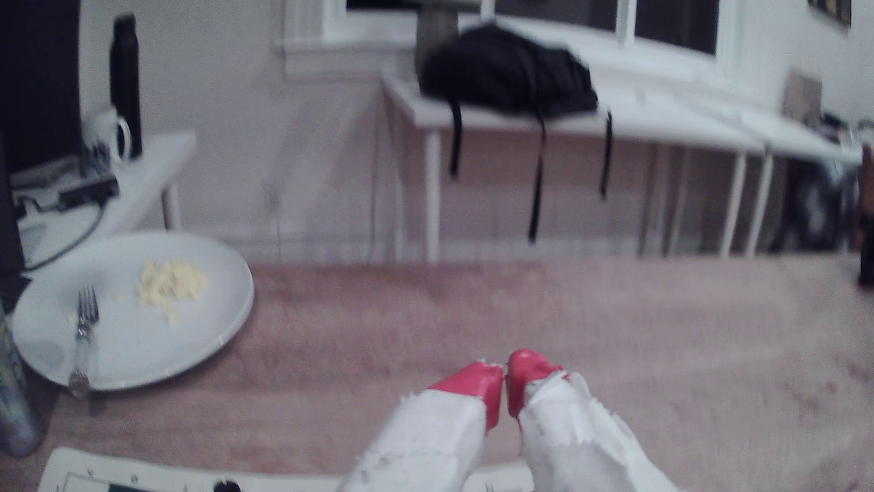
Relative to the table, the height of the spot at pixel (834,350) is 0 millimeters.
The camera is 255 millimeters above the table.
